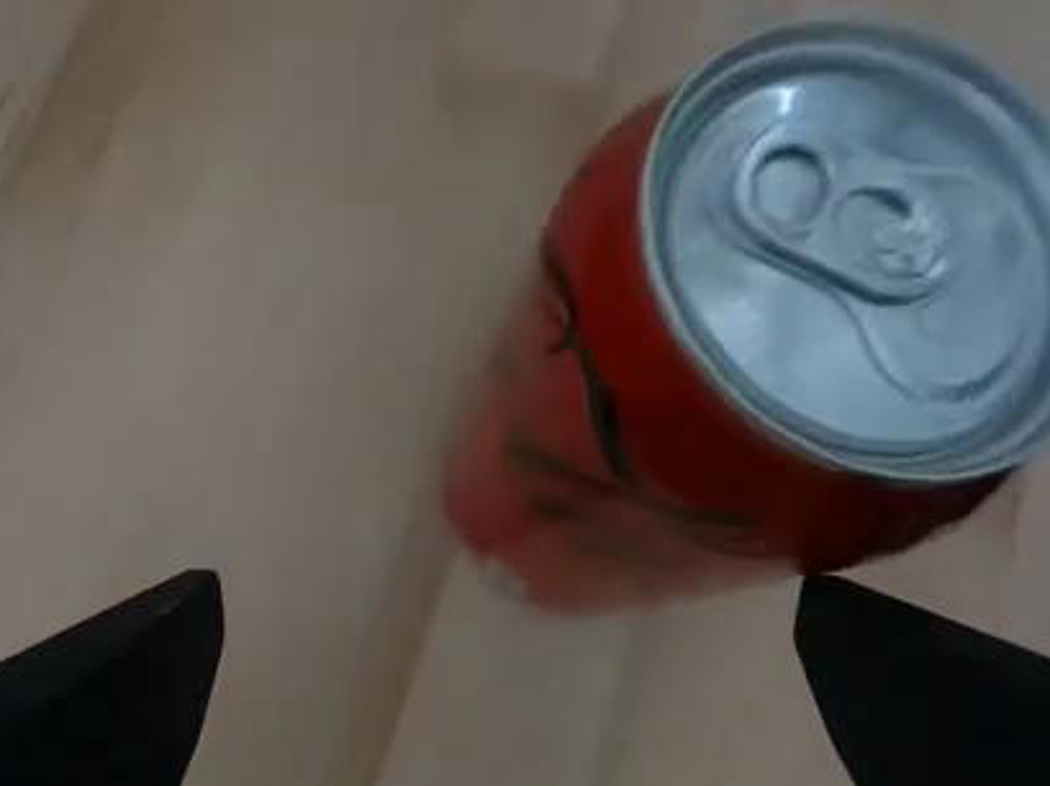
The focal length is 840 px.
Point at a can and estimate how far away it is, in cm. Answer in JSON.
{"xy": [804, 345], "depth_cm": 8.6}
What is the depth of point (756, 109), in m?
0.090
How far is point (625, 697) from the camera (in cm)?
19.6
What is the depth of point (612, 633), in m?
0.199
